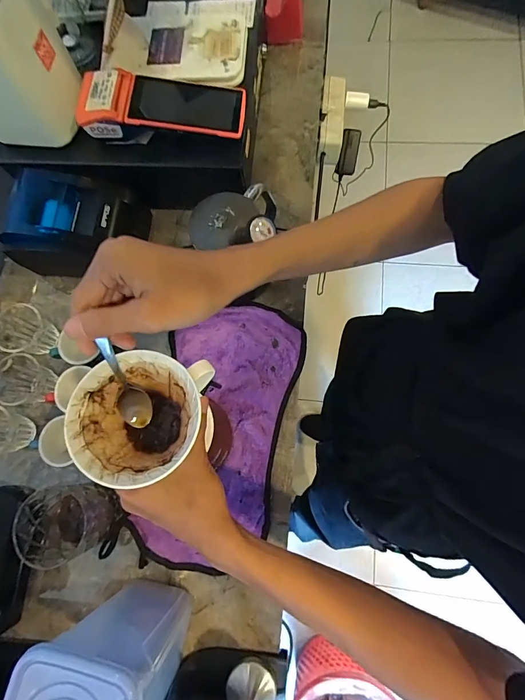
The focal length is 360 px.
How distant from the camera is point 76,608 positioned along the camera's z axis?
465 mm

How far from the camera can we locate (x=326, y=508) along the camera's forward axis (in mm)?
625

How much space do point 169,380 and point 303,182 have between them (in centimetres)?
42.5

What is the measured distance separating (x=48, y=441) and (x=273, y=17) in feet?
2.525

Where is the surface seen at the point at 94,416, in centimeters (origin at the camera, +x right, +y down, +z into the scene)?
(-15.0, 6.0, 32.5)

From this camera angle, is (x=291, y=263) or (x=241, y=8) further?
(x=241, y=8)

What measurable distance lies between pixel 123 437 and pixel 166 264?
183mm

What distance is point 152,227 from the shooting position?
1.940 ft

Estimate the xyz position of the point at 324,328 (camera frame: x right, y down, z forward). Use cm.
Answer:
(23.6, -8.1, 138.0)

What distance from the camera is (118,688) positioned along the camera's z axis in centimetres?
27.7

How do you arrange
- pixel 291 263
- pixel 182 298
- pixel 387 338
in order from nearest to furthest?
1. pixel 182 298
2. pixel 291 263
3. pixel 387 338

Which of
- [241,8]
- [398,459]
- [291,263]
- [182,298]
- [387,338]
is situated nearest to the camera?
[182,298]

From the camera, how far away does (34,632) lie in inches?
17.96

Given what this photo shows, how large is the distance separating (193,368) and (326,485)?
1.335 ft

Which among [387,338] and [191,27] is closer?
[387,338]

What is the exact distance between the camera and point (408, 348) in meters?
0.377

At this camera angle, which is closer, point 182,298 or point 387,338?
point 182,298

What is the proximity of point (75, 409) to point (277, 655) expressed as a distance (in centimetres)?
37.9

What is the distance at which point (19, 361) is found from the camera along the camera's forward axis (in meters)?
0.507

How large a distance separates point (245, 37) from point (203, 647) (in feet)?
2.742

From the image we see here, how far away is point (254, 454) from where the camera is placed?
488 mm

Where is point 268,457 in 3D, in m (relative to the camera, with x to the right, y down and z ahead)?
(0.008, 0.145, 0.487)

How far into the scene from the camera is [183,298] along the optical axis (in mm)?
249
